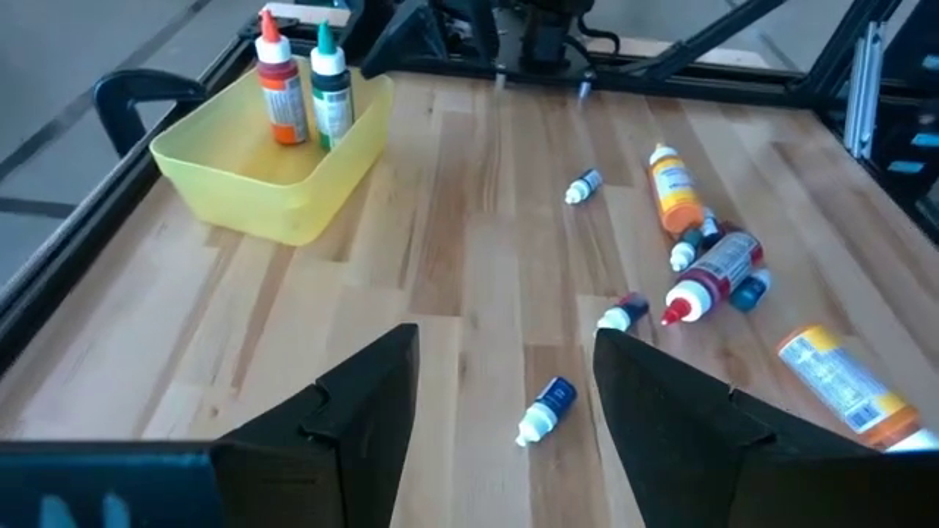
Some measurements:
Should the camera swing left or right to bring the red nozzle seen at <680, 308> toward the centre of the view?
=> Right.
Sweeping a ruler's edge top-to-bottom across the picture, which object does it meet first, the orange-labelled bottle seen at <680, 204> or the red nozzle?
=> The orange-labelled bottle.
